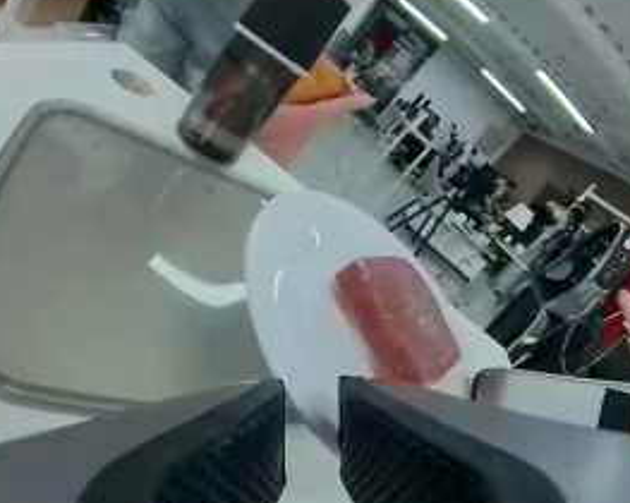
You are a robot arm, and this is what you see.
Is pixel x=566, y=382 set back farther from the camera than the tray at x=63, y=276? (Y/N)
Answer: N
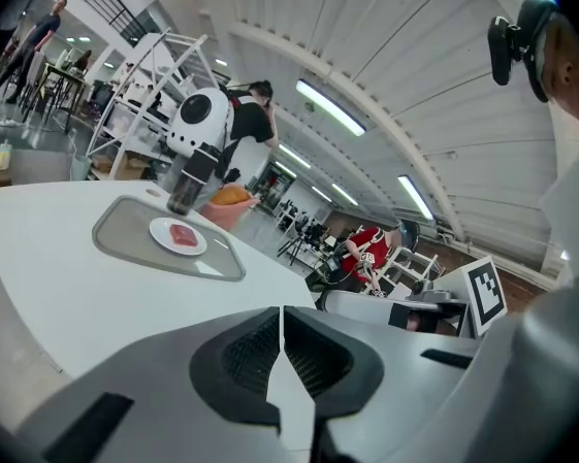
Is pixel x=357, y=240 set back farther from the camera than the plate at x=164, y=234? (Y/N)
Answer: Y
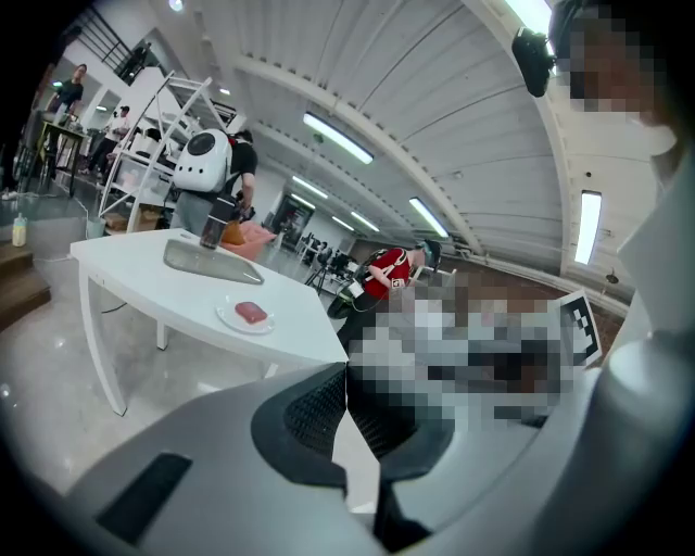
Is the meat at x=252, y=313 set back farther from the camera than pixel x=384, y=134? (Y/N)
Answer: N
